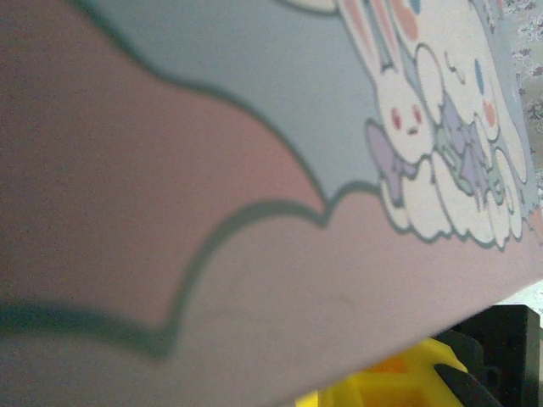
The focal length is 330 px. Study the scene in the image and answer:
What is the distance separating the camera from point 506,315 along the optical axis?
0.449 ft

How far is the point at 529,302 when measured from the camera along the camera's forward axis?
541 millimetres

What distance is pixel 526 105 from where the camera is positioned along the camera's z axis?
0.495m

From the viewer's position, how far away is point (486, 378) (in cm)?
12.4

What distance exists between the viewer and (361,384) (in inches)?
2.24

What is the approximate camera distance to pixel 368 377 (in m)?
0.057
